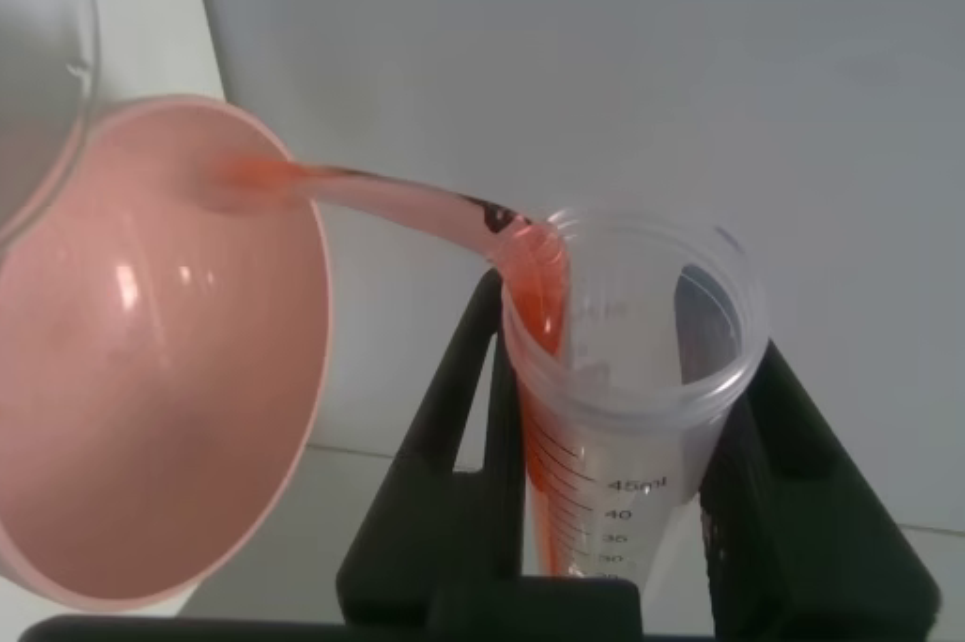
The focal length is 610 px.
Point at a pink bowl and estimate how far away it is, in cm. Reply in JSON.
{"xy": [136, 372], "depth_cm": 21.8}
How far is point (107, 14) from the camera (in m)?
0.22
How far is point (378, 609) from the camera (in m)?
0.07
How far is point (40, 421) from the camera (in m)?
0.19
